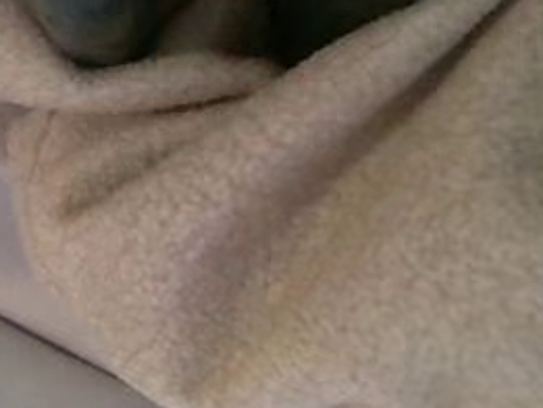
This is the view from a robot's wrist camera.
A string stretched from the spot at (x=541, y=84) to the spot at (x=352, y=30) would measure 0.7 inches.
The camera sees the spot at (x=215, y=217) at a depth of 3.1 inches.
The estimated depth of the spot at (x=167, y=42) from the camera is 3.5 inches.
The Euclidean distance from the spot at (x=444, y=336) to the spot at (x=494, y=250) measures 0.4 inches.
